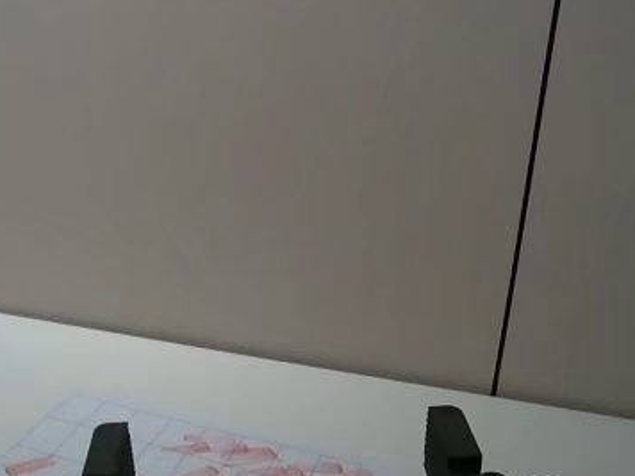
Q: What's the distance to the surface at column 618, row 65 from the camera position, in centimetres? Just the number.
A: 55.8
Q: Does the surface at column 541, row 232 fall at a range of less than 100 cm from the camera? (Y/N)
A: Y
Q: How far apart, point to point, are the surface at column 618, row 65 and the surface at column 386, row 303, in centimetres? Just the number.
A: 27.4
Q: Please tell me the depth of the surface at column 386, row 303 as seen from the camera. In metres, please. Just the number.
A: 0.654
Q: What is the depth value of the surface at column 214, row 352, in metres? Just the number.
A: 0.678
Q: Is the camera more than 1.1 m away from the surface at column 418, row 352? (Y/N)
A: N
